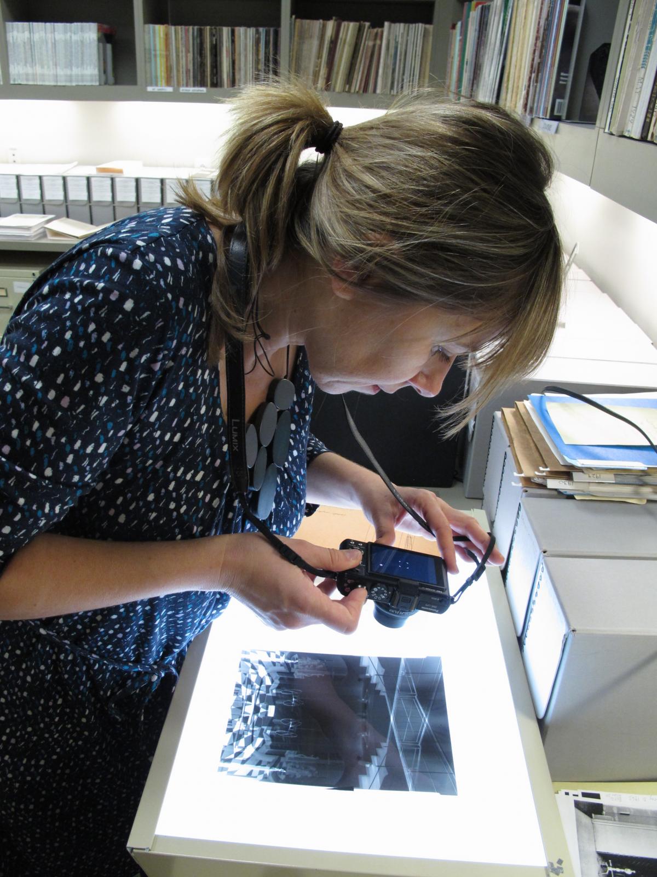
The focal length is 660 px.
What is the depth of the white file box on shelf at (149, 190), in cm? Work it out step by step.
Endpoints: (150, 169), (151, 209)
Real span ≈ 18.1 cm
Span in pixels = √((151 − 150)² + (209 − 169)²) = 40 px
Depth = focal length × real span / span in pixels = 660 × 18.1 / 40 = 298.7 cm
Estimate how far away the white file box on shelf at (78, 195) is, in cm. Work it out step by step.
Endpoints: (75, 174), (79, 221)
Real span ≈ 21.1 cm
Span in pixels = √((79 − 75)² + (221 − 174)²) = 47 px
Depth = focal length × real span / span in pixels = 660 × 21.1 / 47 = 296.3 cm
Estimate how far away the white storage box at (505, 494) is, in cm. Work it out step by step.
Endpoints: (501, 411), (506, 558)
Real span ≈ 26.4 cm
Span in pixels = √((506 − 501)² + (558 − 411)²) = 147 px
Depth = focal length × real span / span in pixels = 660 × 26.4 / 147 = 118.5 cm
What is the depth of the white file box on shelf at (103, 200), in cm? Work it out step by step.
Endpoints: (100, 174), (102, 224)
Real span ≈ 22.7 cm
Span in pixels = √((102 − 100)² + (224 − 174)²) = 50 px
Depth = focal length × real span / span in pixels = 660 × 22.7 / 50 = 299.6 cm
